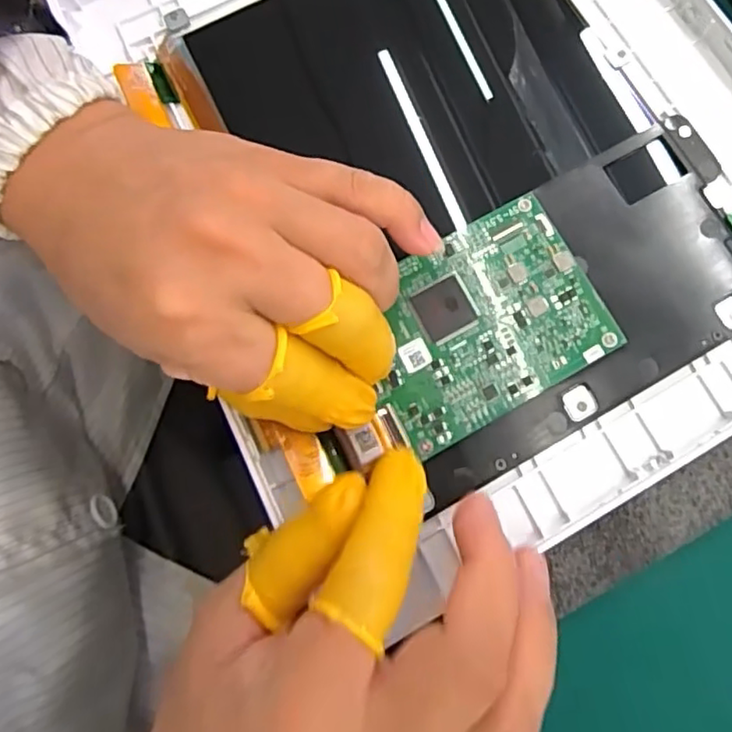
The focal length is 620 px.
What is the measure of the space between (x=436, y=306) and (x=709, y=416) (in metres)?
0.110

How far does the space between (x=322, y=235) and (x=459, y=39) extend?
1171 millimetres

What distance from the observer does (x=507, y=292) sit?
0.764 feet

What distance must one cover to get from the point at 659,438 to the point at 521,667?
95 mm

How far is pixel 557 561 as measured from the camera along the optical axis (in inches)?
9.30

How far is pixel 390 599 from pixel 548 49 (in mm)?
1050

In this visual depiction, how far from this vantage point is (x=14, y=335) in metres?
0.470

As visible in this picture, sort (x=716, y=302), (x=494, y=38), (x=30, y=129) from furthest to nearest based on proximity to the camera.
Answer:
(x=494, y=38) > (x=716, y=302) > (x=30, y=129)

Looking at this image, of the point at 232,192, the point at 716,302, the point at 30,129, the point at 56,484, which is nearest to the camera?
the point at 232,192

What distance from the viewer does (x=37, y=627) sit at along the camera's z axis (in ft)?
1.050

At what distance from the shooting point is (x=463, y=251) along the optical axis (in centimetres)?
23.7

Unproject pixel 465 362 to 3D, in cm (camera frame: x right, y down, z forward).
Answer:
(3.9, -0.3, 23.4)

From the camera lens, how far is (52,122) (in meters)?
0.204

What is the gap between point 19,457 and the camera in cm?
34.5

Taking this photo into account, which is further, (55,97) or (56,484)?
(56,484)

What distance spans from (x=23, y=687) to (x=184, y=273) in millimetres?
209

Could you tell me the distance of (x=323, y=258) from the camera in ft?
0.610

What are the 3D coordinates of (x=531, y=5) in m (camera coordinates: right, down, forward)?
(0.282, -0.613, 0.933)

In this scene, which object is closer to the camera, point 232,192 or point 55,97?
point 232,192

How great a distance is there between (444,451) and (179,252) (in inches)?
4.67

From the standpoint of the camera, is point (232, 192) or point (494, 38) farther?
point (494, 38)

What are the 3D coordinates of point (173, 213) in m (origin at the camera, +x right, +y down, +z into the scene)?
(-0.053, -0.045, 0.180)

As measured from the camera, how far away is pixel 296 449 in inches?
9.57
